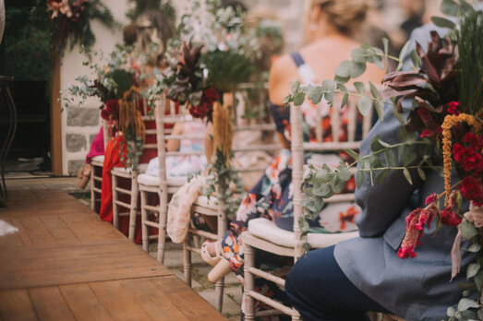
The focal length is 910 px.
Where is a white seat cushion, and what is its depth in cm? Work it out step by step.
Position in the image: (289, 236)
Endpoints: (248, 230), (356, 237)
Size in the image = √((356 − 248)² + (237 − 230)²) = 108 px
Physical size ≈ 34.1 cm
Distance from the camera = focal length × physical size / size in the image = 910 × 34.1 / 108 = 287.3 cm
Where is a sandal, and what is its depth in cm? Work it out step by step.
Position in the image: (215, 261)
Endpoints: (208, 241), (221, 278)
Size in the image = √((221 − 208)² + (278 − 241)²) = 39 px
Physical size ≈ 14.2 cm
Distance from the camera = focal length × physical size / size in the image = 910 × 14.2 / 39 = 331.3 cm
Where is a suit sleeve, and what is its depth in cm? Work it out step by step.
Position in the image: (395, 184)
Endpoints: (373, 235), (417, 29)
Size in the image = √((417 − 373)² + (235 − 29)²) = 211 px
Physical size ≈ 52.5 cm
Distance from the camera = focal length × physical size / size in the image = 910 × 52.5 / 211 = 226.4 cm
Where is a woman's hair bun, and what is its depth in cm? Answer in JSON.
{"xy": [342, 2], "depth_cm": 314.7}
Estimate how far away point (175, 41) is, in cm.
343.3
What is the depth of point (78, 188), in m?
2.85
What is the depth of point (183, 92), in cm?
344.2
